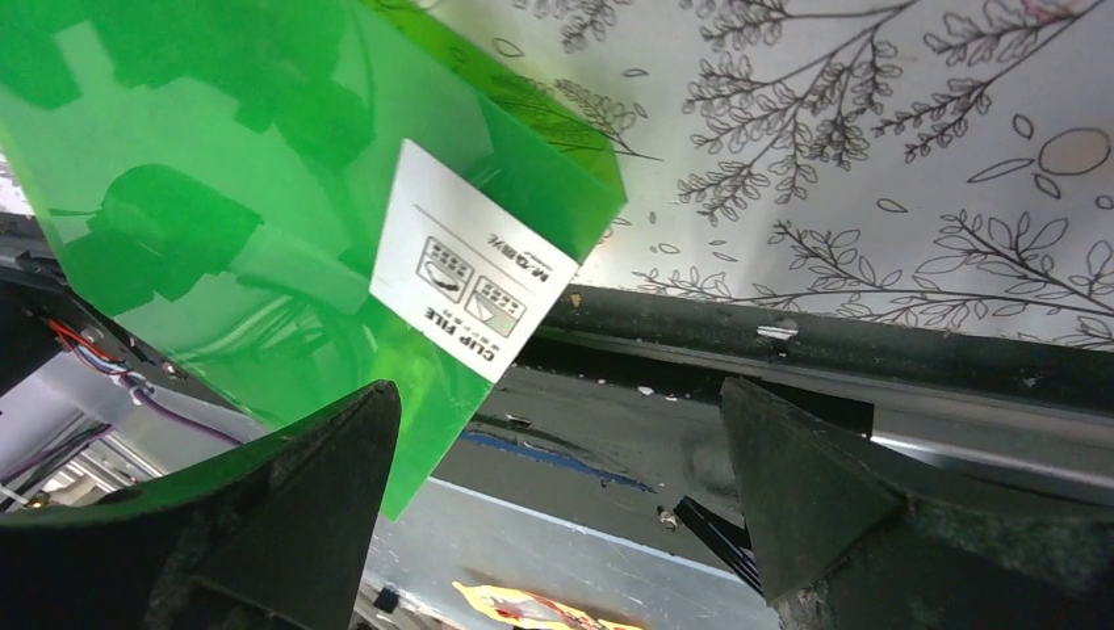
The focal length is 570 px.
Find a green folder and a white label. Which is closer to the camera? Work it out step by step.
Green folder: at (210, 118), depth ≈ 18.1 cm
White label: at (469, 276), depth ≈ 15.9 cm
Compare the depths: 15.9 < 18.1
Closer: white label
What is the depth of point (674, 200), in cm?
13.4
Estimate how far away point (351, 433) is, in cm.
11.6
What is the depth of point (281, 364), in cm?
29.5
